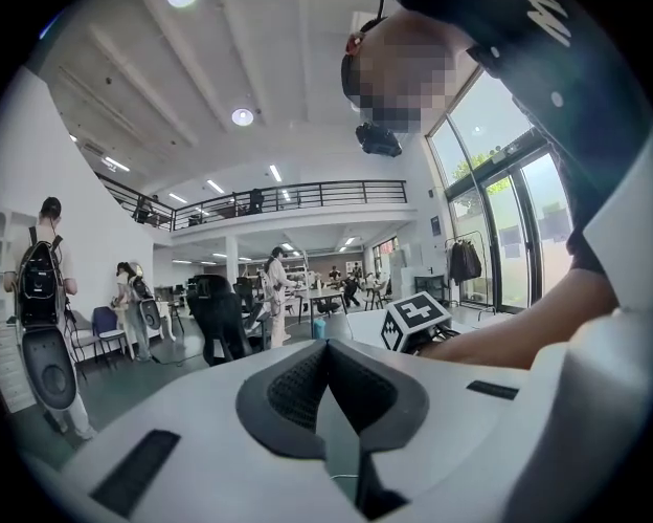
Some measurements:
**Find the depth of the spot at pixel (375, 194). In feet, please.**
14.3 feet.

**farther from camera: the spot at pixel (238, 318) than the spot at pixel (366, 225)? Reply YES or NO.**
NO.

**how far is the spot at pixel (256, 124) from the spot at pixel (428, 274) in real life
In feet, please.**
23.2 feet.

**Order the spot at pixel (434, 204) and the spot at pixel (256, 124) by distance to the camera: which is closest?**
The spot at pixel (434, 204).

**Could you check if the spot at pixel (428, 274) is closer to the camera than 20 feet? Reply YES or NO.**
YES.

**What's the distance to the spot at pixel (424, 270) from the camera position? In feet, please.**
12.5 feet.

